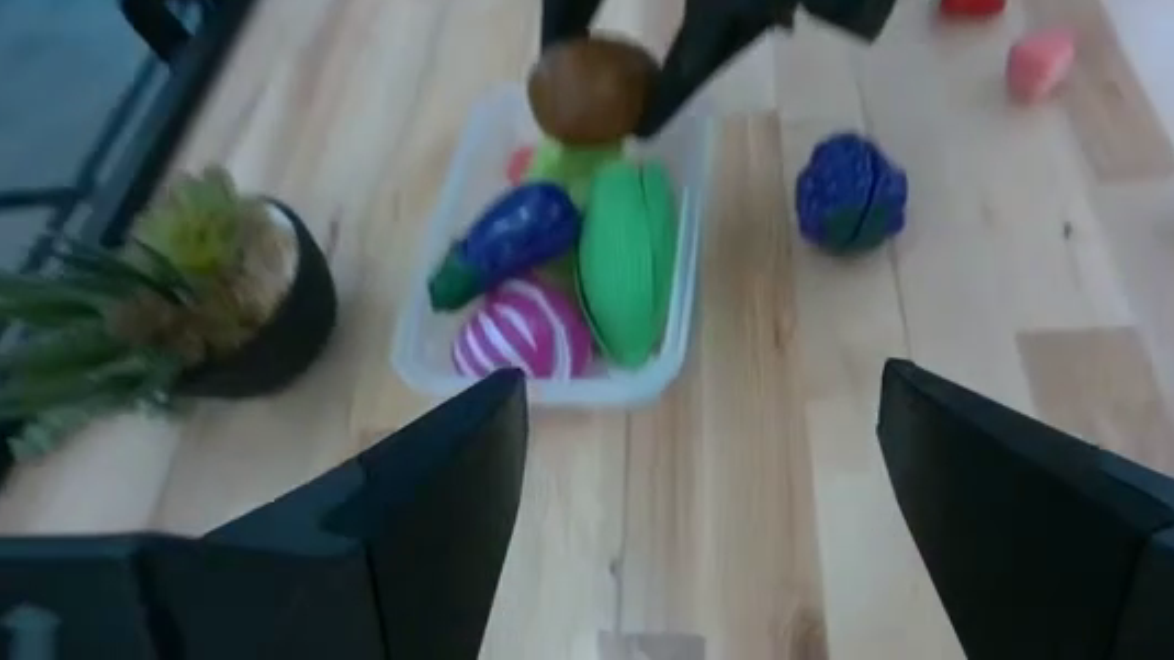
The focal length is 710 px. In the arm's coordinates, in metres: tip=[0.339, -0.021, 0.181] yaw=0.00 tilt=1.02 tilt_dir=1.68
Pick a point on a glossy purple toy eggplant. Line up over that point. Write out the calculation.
Glossy purple toy eggplant: at (525, 231)
Spot straight below the gripper: (757, 638)
Error right in the picture ≈ -0.077 m
Error up in the picture ≈ 0.146 m
Picture right, in the arm's axes = (cos(yaw), sin(yaw)) = (cos(0.00), sin(0.00)) = (1.000, 0.000)
Picture up, in the arm's axes = (-sin(yaw), cos(yaw)) = (0.000, 1.000)
Move = error right × picture right + error up × picture up = -0.077 × (1.000, 0.000) + 0.146 × (0.000, 1.000) = (-0.077, 0.146) m
Goal = tip + move = (0.339, -0.021) + (-0.077, 0.146) = (0.262, 0.125) m
Distance to move = √((-0.077)² + 0.146²) = 0.165 m
Lined up before the move (within 0.02 m)? 0.165 ≥ 0.02, so no
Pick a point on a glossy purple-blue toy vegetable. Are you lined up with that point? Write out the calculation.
Glossy purple-blue toy vegetable: at (852, 185)
Spot straight below the gripper: (757, 638)
Error right in the picture ≈ 0.060 m
Error up in the picture ≈ 0.162 m
Picture right, in the arm's axes = (cos(yaw), sin(yaw)) = (cos(0.00), sin(0.00)) = (1.000, 0.000)
Picture up, in the arm's axes = (-sin(yaw), cos(yaw)) = (0.000, 1.000)
Move = error right × picture right + error up × picture up = 0.060 × (1.000, 0.000) + 0.162 × (0.000, 1.000) = (0.060, 0.162) m
Goal = tip + move = (0.339, -0.021) + (0.060, 0.162) = (0.399, 0.141) m
Distance to move = √(0.060² + 0.162²) = 0.173 m
Lined up (within 0.02 m)? 0.173 ≥ 0.02, so no
